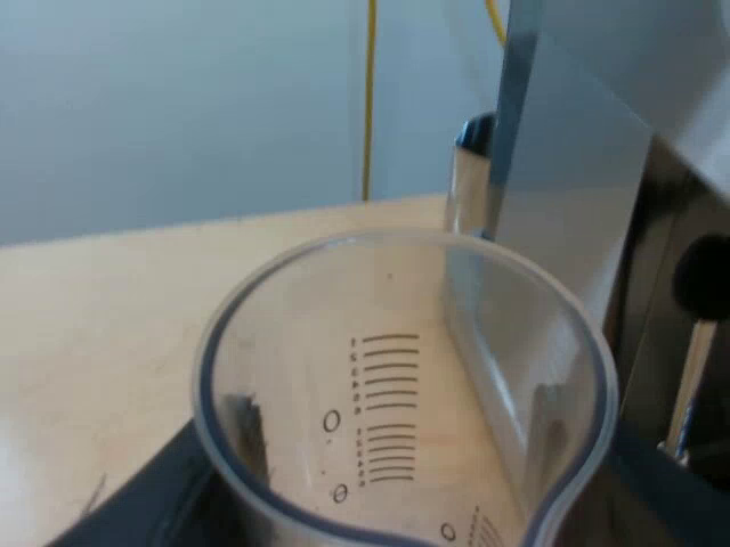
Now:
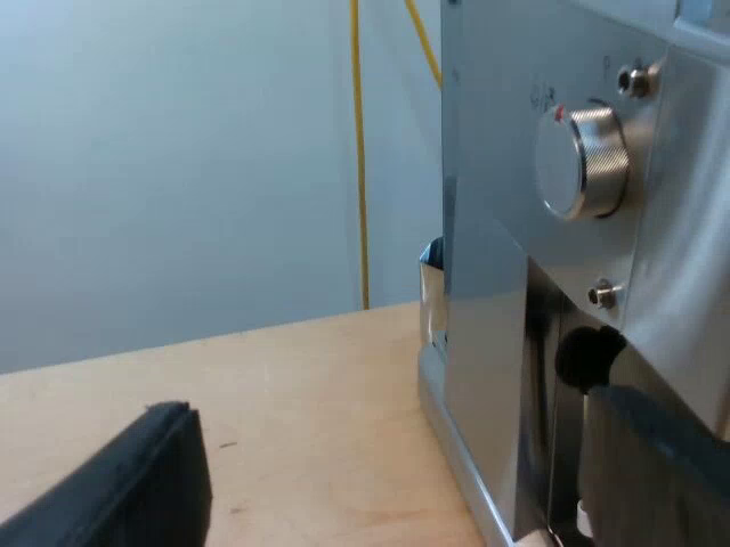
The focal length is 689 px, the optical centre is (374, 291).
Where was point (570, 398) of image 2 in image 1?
[678, 324]
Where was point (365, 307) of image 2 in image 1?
[367, 201]
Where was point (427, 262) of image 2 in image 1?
[463, 146]
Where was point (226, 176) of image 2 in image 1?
[220, 41]
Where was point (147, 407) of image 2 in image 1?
[130, 298]
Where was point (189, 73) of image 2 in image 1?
out of view
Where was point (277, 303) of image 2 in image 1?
[272, 191]
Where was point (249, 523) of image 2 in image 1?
hidden
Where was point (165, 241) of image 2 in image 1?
[151, 113]
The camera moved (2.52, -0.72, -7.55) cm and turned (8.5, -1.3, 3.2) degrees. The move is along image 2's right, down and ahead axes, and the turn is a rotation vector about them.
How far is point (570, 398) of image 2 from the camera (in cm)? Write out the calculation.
In image 1: (678, 324)
Lens distortion: small
Corrected for the turn = (678, 324) rotated by (-8.5, 1.3, -3.2) degrees = (706, 411)
Disparity in x = 706 - 570 = 136 px
Pixels from centre = 706 - 374 = 332 px
Depth = (focal length * move right - pixels from centre * move ahead) / disparity = (689 * 2.52 - 332 * (-7.55)) / 136 = (1736.28 - (-2506.6)) / 136 = 4242.88 / 136 = 31.2 cm
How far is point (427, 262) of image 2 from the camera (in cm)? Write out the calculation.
In image 1: (463, 146)
Lens distortion: small
Corrected for the turn = (463, 146) rotated by (-8.5, 1.3, -3.2) degrees = (472, 245)
Disparity in x = 472 - 427 = 45 px
Pixels from centre = 472 - 374 = 98 px
Depth = (focal length * move right - pixels from centre * move ahead) / disparity = (689 * 2.52 - 98 * (-7.55)) / 45 = (1736.28 - (-739.9)) / 45 = 2476.18 / 45 = 55.0 cm
